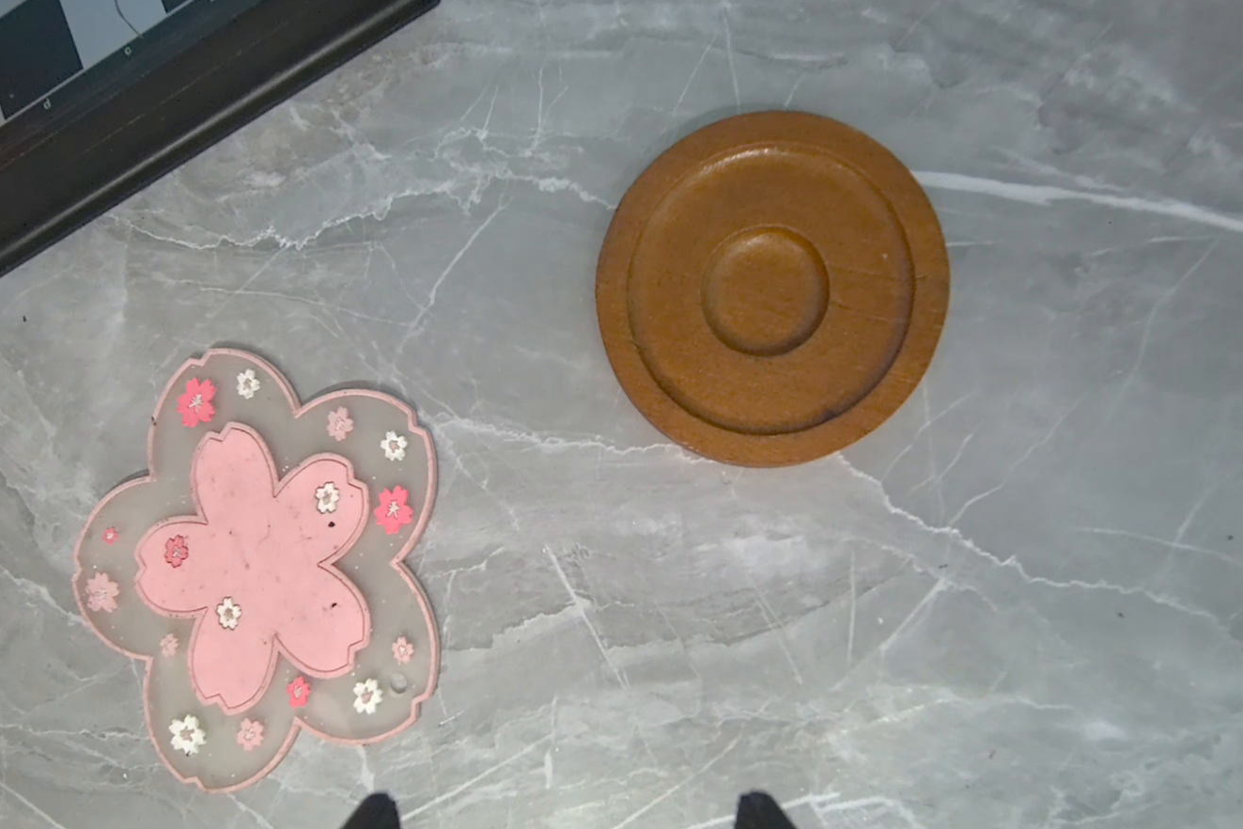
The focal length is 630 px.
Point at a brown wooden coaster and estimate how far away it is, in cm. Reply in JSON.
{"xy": [771, 288], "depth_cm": 21.1}
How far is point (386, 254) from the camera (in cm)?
24.0
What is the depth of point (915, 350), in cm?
19.6
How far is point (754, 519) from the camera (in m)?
0.21
